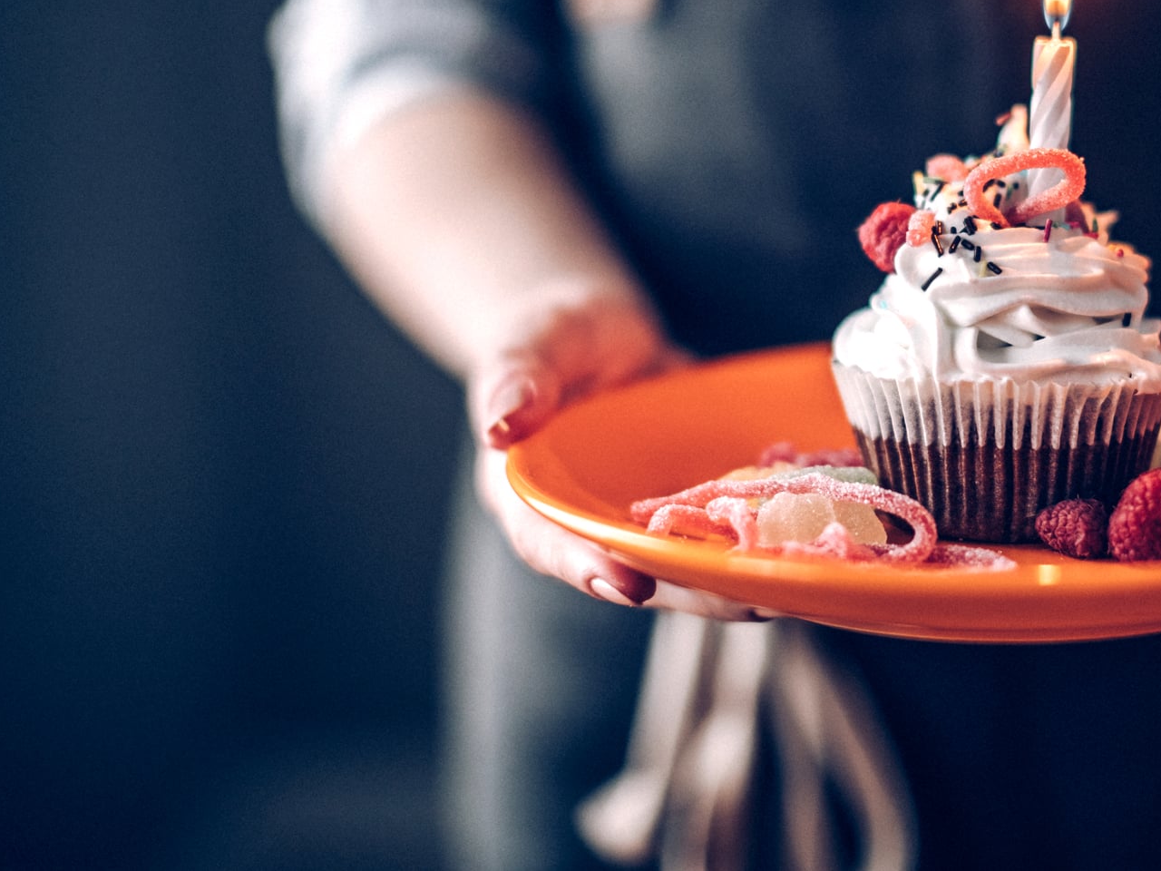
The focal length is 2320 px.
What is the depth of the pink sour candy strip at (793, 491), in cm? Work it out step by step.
Endpoints: (631, 506), (937, 532)
Physical span: about 5.8 cm
Span in pixels = sqrt((937 - 631)^2 + (532 - 506)^2) = 307 px
Depth = focal length * physical span / span in pixels = 2320 * 5.8 / 307 = 43.8 cm
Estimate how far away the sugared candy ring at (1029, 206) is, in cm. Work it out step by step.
Endpoints: (966, 198), (1085, 170)
Physical span: about 2.4 cm
Span in pixels = sqrt((1085 - 966)^2 + (198 - 170)^2) = 122 px
Depth = focal length * physical span / span in pixels = 2320 * 2.4 / 122 = 45.6 cm
